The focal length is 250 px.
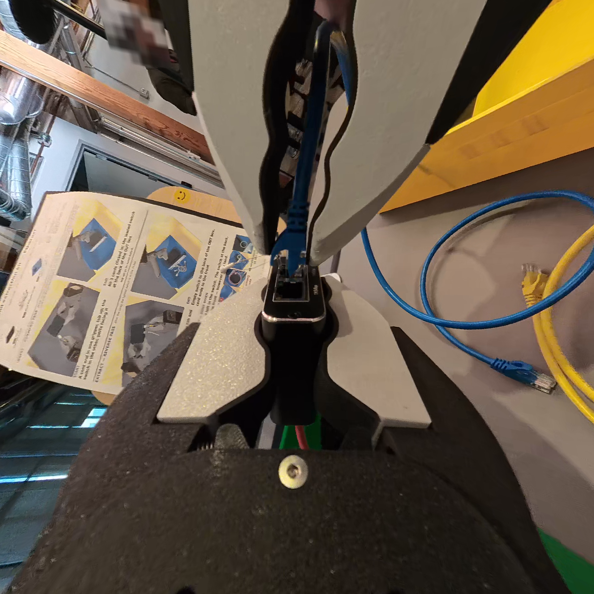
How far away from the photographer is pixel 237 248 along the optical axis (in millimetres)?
398

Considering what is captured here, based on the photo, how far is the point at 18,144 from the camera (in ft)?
8.336

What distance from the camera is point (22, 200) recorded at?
254.3 centimetres

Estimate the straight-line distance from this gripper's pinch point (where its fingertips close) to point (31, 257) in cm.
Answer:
50.8

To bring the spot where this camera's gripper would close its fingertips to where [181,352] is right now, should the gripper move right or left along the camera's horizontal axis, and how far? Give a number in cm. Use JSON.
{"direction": "left", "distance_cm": 3.6}

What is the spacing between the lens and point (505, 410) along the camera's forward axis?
21.6 cm

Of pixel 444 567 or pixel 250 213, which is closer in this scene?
pixel 444 567

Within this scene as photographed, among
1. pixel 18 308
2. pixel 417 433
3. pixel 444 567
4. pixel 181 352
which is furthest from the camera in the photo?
pixel 18 308

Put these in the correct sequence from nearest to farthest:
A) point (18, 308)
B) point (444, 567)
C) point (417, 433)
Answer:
point (444, 567)
point (417, 433)
point (18, 308)

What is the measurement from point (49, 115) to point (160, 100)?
1.805 m

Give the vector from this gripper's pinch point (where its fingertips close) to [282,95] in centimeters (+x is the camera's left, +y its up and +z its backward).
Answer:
(0.3, 5.4, 6.7)

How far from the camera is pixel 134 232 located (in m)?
0.378

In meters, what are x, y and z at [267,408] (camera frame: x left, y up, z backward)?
(0.009, -0.034, -0.077)

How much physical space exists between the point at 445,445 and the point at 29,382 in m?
6.919

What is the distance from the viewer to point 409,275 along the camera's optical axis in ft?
1.108

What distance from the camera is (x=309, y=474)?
49mm

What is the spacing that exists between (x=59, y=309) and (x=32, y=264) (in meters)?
0.113

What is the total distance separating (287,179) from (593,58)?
9.687 ft

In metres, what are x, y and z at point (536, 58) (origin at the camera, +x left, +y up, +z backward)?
(-0.255, 0.254, -0.265)

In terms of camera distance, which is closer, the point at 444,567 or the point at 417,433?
the point at 444,567

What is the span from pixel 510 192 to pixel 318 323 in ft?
0.983

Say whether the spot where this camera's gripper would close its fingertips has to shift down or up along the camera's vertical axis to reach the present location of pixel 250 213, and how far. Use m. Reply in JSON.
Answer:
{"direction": "up", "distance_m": 0.021}

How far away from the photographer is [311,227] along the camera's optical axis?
0.089 m

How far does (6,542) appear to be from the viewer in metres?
2.810

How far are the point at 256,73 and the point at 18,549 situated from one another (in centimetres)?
500.3

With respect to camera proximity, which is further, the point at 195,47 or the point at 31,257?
the point at 31,257

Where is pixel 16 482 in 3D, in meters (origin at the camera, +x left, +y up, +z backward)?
(4.085, -2.706, -3.630)
